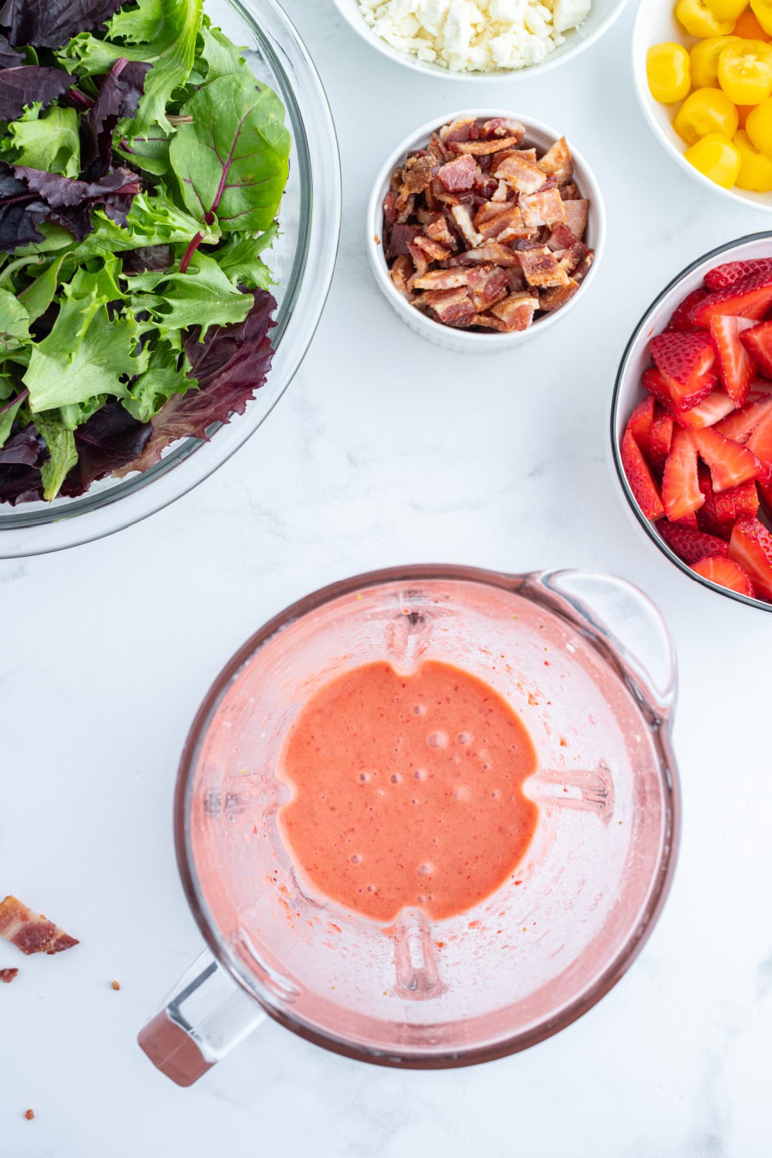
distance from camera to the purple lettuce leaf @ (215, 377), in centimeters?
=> I'd say 47.6 cm.
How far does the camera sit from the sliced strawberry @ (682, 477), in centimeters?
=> 52.2 cm, roughly.
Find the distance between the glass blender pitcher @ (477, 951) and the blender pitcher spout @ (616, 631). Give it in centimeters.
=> Around 13.2 cm, point to point.
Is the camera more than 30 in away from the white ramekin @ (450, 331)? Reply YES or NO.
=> NO.
